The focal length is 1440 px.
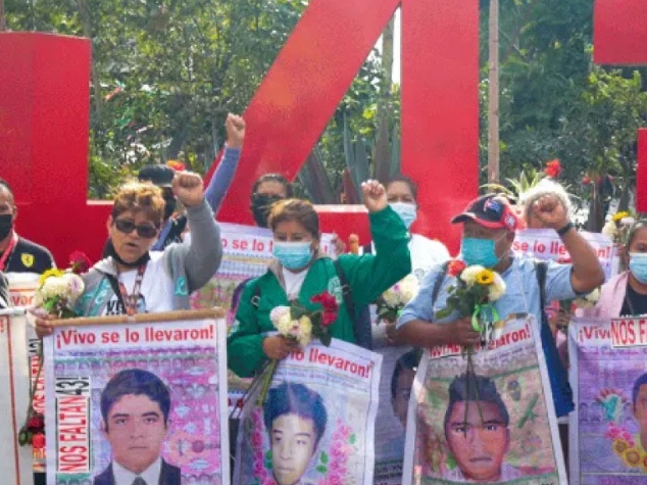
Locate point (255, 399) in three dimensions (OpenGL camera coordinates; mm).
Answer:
(-290, -672, -6155)

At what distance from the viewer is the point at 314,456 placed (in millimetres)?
6040

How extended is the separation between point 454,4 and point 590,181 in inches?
530

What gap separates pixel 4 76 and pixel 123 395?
3.78 meters

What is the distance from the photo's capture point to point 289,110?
973cm

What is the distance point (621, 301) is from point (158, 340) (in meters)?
2.14

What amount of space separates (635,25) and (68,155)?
12.6 ft

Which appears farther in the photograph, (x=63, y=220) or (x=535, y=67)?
(x=535, y=67)

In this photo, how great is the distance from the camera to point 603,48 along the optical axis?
961 cm

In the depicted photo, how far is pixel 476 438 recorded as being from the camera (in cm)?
616

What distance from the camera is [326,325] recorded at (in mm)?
5970

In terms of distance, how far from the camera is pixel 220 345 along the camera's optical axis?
238 inches

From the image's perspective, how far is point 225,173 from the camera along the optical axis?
25.2 ft

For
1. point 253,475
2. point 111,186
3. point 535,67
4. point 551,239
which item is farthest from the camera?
point 535,67

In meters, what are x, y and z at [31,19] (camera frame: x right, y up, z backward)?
(-3.37, 2.57, -16.72)

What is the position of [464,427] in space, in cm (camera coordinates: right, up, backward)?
(61, -79, -618)

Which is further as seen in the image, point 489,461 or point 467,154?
point 467,154

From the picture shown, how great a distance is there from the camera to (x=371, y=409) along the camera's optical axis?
19.9 feet

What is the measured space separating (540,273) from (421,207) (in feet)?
10.7

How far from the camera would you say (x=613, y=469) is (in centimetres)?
649

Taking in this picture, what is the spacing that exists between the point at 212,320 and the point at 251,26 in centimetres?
958

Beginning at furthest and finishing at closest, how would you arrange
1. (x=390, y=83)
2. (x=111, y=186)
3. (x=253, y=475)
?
(x=390, y=83)
(x=111, y=186)
(x=253, y=475)
